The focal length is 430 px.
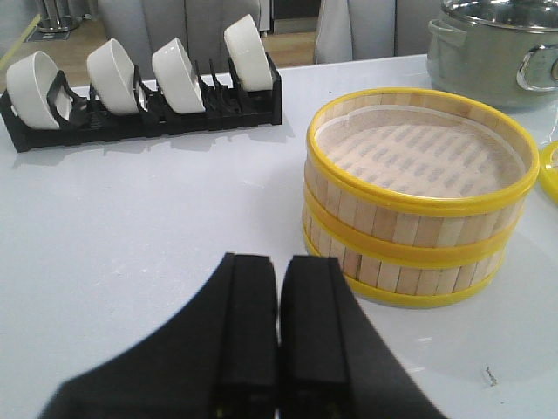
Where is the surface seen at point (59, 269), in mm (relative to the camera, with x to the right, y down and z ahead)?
(-231, 83, 453)

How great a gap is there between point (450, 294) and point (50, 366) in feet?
1.193

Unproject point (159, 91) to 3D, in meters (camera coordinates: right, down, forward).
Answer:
(-0.191, -0.157, 0.684)

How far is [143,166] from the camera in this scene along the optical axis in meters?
0.609

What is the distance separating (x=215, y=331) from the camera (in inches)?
3.16

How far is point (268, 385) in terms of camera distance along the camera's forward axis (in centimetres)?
7.1

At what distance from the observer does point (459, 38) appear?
0.697 metres

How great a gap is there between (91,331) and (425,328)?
1.003 ft

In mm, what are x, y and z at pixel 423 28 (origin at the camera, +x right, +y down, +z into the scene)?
(361, -406, 1083)

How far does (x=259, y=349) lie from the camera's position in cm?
7.9

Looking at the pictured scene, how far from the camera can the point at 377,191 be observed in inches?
13.88

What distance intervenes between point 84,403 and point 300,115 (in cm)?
68.8

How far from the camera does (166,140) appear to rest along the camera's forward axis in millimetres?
664

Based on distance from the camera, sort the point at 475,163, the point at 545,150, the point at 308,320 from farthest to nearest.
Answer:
1. the point at 545,150
2. the point at 475,163
3. the point at 308,320

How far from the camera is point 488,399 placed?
1.127 feet

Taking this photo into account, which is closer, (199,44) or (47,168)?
(47,168)

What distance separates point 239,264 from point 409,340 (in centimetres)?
32.7

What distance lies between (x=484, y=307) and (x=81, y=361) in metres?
0.371

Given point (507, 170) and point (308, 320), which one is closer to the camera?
point (308, 320)

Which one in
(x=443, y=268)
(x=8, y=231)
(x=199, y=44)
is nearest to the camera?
(x=443, y=268)

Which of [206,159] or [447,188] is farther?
[206,159]

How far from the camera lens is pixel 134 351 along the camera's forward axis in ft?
0.240

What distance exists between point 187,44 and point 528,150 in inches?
50.46
